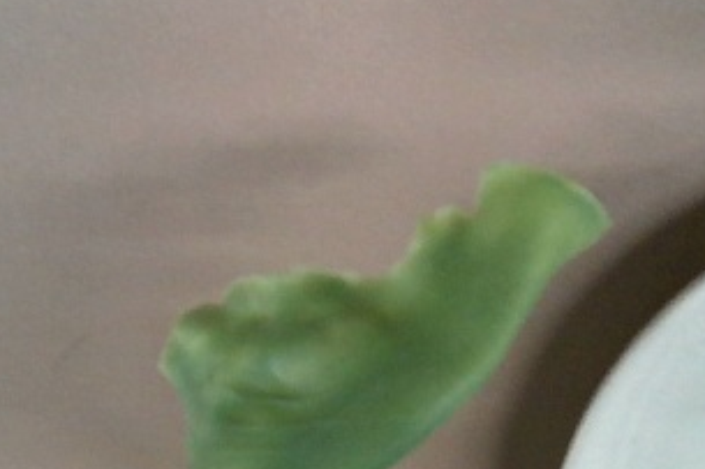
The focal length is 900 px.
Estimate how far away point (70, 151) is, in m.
0.225
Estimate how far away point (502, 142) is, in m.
0.212
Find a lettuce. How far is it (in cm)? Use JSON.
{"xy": [317, 375], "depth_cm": 12.2}
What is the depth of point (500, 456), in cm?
24.0
